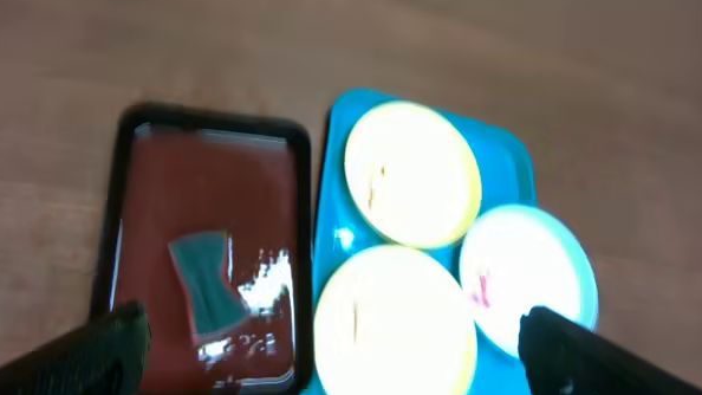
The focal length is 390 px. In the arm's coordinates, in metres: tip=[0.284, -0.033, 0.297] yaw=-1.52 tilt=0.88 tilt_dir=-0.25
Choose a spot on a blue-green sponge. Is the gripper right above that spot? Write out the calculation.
Blue-green sponge: pixel (207, 283)
Going straight down, the gripper lands at: (226, 332)
Gap right in the image ≈ -0.022 m
Gap up in the image ≈ 0.043 m
Image right, in the arm's axes = (cos(yaw), sin(yaw)) = (cos(-1.52), sin(-1.52)) = (0.051, -0.999)
Image up, in the arm's axes = (-sin(yaw), cos(yaw)) = (0.999, 0.051)
Move = gap right * image right + gap up * image up = -0.022 * (0.051, -0.999) + 0.043 * (0.999, 0.051) = (0.042, 0.024) m
Target = tip + move = (0.284, -0.033) + (0.042, 0.024) = (0.326, -0.009) m
Length of the move = sqrt(0.042^2 + 0.024^2) = 0.048 m
Lined up (within 0.02 m)? 0.048 >= 0.02, so no
